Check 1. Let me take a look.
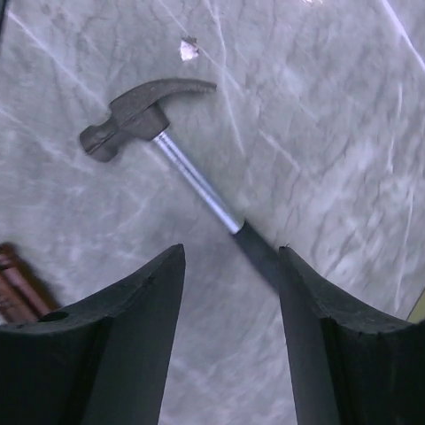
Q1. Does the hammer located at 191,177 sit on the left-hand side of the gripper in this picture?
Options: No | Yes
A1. Yes

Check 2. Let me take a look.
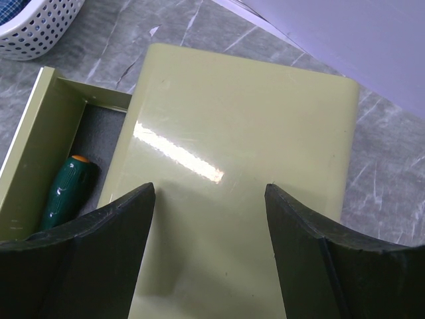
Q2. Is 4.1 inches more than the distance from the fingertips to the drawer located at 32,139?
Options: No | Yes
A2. No

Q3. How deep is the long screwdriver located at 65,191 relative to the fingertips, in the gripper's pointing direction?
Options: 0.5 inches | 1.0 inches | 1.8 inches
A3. 1.8 inches

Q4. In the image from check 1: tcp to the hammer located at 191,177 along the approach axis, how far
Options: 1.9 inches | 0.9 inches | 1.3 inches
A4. 1.9 inches

